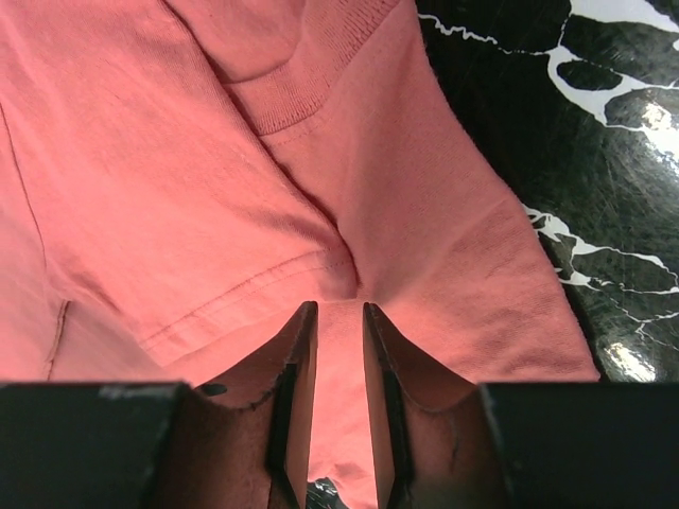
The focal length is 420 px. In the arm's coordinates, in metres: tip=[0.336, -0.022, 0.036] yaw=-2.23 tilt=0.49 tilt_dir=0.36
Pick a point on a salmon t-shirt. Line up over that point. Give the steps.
Salmon t-shirt: pixel (218, 164)
Where the gripper would land: (362, 277)
Error right in the picture ≈ -0.060 m
Error up in the picture ≈ 0.040 m
Picture right, in the arm's axes = (cos(yaw), sin(yaw)) = (cos(-2.23), sin(-2.23)) = (-0.612, -0.790)
Picture up, in the arm's axes = (-sin(yaw), cos(yaw)) = (0.790, -0.612)
Move = error right * picture right + error up * picture up = -0.060 * (-0.612, -0.790) + 0.040 * (0.790, -0.612) = (0.068, 0.023) m
Goal = tip + move = (0.336, -0.022) + (0.068, 0.023) = (0.404, 0.001) m
Length of the move = sqrt(0.068^2 + 0.023^2) = 0.072 m
Lined up before moving (within 0.02 m)? 0.072 >= 0.02, so no
